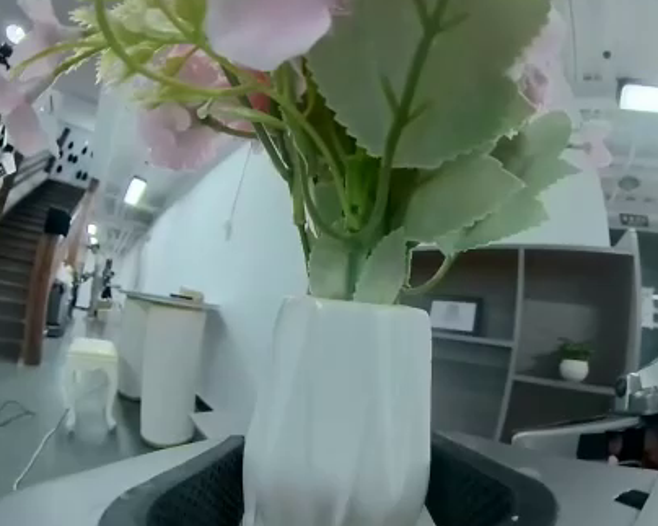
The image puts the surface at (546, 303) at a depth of 0.5 metres.
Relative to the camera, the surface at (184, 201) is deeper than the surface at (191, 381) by 1.7 metres.
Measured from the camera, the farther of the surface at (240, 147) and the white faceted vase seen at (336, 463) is the surface at (240, 147).
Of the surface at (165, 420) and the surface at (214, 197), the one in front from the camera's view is the surface at (165, 420).
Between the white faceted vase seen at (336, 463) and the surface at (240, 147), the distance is 2.4 metres.
